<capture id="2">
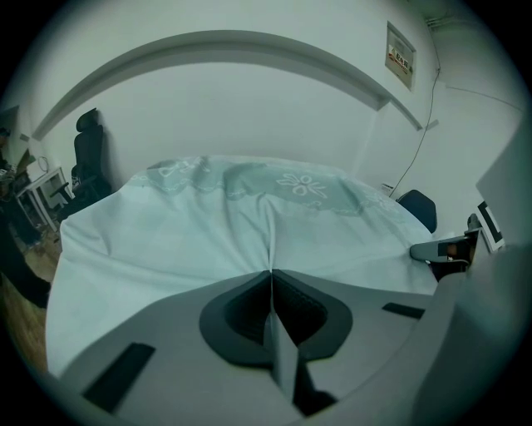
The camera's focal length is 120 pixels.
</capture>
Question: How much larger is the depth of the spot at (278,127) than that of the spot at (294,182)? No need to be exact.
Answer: 0.44 m

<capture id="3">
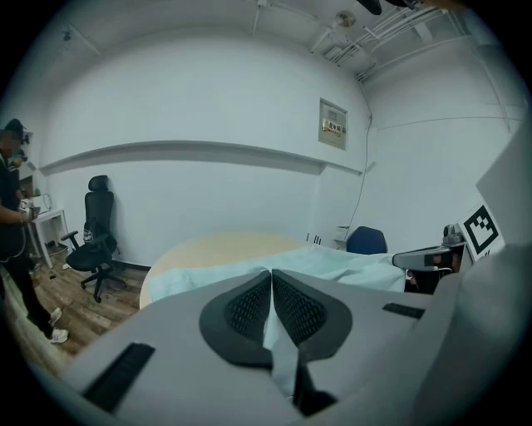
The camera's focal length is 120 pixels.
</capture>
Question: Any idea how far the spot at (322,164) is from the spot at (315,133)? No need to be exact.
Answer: 0.37 m

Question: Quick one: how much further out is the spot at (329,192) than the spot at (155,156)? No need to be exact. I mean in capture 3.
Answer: 0.49 m

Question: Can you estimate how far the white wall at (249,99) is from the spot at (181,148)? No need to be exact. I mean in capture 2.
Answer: 0.59 m

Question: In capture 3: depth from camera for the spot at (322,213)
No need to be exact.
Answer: 1.46 m

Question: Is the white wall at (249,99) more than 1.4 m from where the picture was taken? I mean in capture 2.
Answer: No

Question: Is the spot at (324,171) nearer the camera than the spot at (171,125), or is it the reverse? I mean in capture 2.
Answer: The spot at (324,171)

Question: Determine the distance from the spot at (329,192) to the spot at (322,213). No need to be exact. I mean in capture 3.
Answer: 0.27 m

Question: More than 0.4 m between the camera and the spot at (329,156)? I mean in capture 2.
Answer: Yes

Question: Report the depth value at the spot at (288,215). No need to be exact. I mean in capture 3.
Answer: 1.42 m

